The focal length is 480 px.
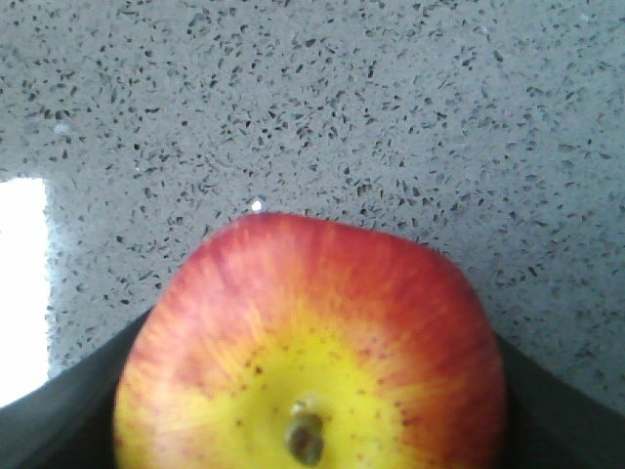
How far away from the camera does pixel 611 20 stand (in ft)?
0.55

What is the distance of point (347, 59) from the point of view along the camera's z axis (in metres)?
0.16

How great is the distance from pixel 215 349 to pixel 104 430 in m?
0.02

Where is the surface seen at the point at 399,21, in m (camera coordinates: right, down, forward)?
(0.030, -0.067, 0.163)

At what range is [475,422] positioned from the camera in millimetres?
74

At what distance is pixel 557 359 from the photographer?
14.5 centimetres

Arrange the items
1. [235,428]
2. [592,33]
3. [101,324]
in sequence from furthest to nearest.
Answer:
[592,33]
[101,324]
[235,428]

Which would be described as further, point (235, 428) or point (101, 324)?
point (101, 324)

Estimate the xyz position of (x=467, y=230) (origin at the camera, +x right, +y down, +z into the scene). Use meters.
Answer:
(0.049, 0.003, 0.151)

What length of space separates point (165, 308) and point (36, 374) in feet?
0.28

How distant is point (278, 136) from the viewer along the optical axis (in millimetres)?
154

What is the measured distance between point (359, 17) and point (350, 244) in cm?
11.1

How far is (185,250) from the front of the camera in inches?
5.75

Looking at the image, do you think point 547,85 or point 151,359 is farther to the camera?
point 547,85

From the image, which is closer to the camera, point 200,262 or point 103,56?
point 200,262

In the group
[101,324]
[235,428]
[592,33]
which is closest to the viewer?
[235,428]

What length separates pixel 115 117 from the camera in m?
0.15

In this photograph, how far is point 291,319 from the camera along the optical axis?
7.4 cm

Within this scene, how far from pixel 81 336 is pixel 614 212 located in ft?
0.55

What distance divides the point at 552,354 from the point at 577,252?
0.107 feet

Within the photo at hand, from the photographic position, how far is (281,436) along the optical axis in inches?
2.78

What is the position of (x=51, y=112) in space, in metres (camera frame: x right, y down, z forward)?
(-0.082, -0.034, 0.152)

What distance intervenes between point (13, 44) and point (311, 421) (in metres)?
0.15
